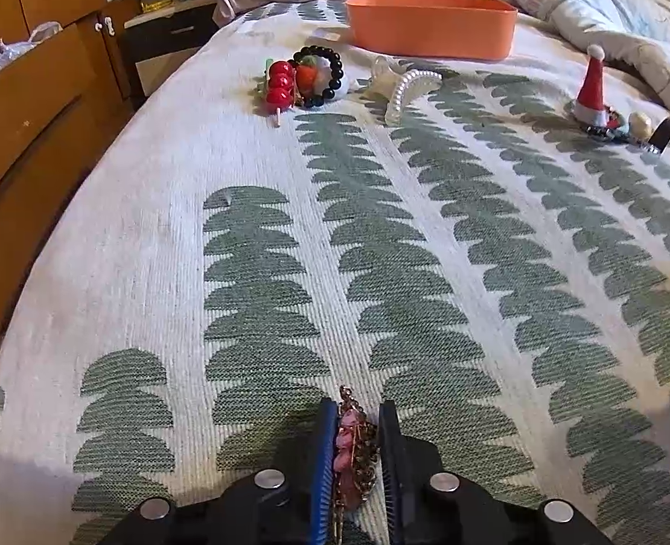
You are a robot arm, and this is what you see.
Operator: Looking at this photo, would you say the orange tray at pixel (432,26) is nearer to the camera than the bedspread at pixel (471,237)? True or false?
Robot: false
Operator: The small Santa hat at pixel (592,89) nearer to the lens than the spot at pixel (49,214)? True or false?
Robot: true
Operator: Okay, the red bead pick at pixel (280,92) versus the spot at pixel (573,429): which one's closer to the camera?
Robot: the spot at pixel (573,429)
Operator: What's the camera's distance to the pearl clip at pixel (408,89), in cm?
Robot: 27.3 cm
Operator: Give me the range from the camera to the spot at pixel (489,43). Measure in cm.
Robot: 33.9 cm
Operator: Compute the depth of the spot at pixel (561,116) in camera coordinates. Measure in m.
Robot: 0.263 m
